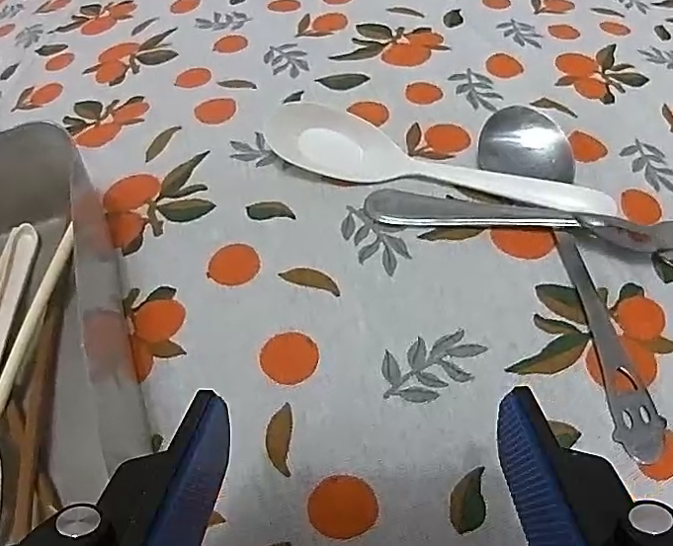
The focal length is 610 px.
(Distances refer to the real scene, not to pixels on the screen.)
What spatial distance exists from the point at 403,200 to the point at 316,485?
126 millimetres

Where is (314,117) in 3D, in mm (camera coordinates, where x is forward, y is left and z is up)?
(291, 11, 76)

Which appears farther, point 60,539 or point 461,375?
point 461,375

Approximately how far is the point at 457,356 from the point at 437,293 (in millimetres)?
28

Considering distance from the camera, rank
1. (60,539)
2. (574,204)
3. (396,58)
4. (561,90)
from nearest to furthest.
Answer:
(60,539), (574,204), (561,90), (396,58)

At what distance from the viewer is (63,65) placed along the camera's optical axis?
1.151 feet

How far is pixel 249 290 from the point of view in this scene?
23.2 centimetres

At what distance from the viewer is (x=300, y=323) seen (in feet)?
0.725

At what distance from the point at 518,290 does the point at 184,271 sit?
0.131 metres

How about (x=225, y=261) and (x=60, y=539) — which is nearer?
(x=60, y=539)

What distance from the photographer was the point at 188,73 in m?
0.328

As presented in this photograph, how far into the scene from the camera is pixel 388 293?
227 mm

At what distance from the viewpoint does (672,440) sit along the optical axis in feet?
0.588

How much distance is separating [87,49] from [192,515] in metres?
0.353

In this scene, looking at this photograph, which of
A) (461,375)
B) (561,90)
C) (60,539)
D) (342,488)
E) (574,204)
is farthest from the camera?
(561,90)

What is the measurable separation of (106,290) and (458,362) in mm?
127

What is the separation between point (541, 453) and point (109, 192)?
235 mm

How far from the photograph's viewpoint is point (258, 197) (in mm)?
262

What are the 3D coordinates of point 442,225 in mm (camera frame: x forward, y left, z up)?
(245, -43, 19)

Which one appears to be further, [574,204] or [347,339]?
[574,204]

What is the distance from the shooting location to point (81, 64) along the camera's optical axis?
0.347 metres

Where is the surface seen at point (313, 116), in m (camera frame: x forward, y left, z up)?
(0.291, 0.011, 0.077)

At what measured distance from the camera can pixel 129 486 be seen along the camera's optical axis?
9.0 cm
